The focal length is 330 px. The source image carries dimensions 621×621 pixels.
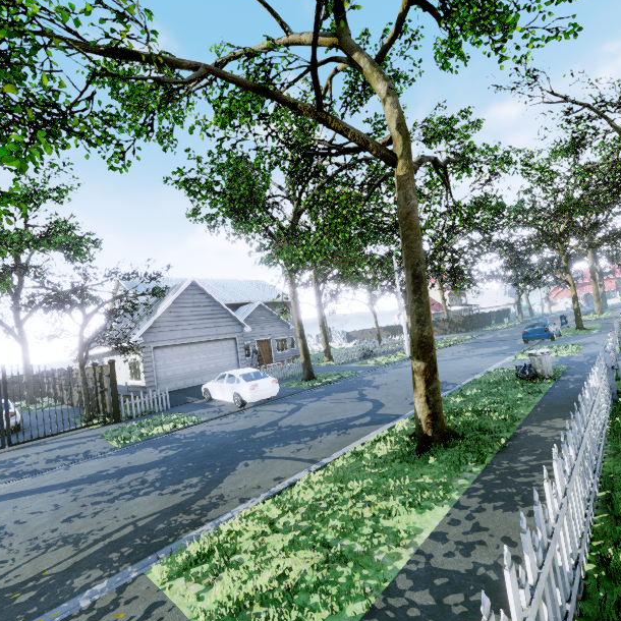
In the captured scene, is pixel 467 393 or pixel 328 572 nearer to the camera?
pixel 328 572

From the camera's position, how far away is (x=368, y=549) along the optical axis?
374 centimetres

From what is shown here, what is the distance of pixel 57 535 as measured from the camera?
5332 mm

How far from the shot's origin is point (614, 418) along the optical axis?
6432 millimetres

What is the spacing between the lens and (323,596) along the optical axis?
317 cm

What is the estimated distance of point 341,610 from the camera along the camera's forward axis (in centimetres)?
296

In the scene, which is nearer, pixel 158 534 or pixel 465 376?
pixel 158 534

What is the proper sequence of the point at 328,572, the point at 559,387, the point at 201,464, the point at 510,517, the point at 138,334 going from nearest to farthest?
1. the point at 328,572
2. the point at 510,517
3. the point at 201,464
4. the point at 559,387
5. the point at 138,334

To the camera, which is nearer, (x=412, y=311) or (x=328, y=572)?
(x=328, y=572)

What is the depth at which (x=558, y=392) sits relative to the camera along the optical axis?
8863mm

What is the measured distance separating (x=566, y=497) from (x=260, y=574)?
3.23 metres

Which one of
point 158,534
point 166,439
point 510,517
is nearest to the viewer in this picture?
point 510,517

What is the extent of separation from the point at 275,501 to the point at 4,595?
11.4ft

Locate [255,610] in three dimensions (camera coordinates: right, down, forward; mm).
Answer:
(-539, 2925, 3148)

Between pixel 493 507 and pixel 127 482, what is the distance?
722 cm

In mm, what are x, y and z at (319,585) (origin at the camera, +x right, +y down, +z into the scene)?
(90, 2831, 3307)

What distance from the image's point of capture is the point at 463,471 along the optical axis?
523 cm

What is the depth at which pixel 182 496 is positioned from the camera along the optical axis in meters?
6.12

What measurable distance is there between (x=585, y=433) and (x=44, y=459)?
1324 centimetres

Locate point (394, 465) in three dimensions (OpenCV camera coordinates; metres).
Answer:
(1.52, 2.81, 5.83)

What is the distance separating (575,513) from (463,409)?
19.3 ft

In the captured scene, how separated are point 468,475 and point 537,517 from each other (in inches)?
127

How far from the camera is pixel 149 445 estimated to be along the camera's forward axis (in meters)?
10.0
